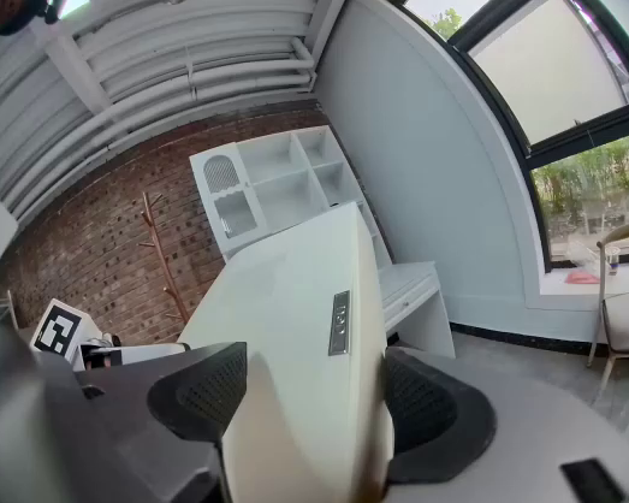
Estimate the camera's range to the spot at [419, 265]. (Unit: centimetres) 98.6
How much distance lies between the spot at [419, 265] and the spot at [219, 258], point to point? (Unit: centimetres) 133.1
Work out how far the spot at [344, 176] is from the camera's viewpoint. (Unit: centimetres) 130.1
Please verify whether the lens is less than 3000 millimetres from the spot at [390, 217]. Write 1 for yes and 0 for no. 1
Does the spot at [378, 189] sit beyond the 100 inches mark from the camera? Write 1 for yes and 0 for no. 0
